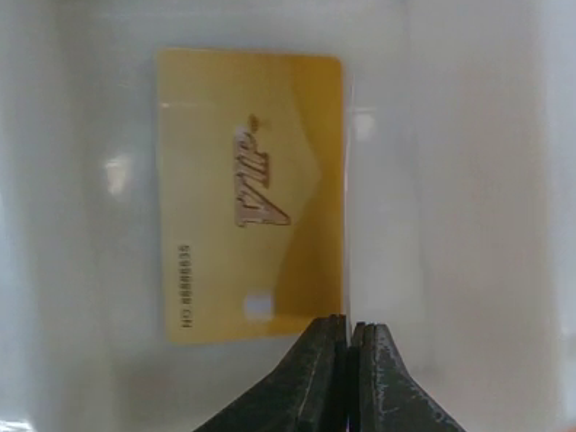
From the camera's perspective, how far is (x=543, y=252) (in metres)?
0.130

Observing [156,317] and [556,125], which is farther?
[156,317]

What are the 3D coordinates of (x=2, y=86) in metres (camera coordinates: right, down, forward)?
(-0.049, -0.022, 0.117)

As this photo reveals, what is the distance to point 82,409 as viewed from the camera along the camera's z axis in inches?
5.59

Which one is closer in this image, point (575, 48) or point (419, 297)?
point (575, 48)

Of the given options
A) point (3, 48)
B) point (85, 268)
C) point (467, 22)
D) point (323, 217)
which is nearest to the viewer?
point (3, 48)

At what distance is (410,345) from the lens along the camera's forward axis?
206mm

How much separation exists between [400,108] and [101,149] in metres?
0.089

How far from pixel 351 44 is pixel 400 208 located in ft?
0.175

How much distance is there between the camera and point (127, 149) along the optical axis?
185 mm

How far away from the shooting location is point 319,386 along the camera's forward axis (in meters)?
0.098

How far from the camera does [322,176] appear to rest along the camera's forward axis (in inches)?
7.59

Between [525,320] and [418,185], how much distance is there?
0.068 metres

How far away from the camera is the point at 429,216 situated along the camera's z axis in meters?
0.192

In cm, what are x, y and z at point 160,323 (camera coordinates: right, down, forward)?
(-3.7, 3.2, 19.2)

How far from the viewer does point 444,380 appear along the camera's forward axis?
7.75 inches

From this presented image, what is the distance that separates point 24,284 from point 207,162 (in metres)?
0.080

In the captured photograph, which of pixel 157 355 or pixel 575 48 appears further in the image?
pixel 157 355

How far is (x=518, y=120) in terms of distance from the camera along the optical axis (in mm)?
133

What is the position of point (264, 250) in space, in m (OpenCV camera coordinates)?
(-0.006, 0.011, 0.193)

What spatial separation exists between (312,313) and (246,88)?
0.233ft

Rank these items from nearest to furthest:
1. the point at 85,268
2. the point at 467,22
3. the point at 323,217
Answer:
the point at 467,22
the point at 85,268
the point at 323,217

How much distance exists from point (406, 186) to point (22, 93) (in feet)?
0.371
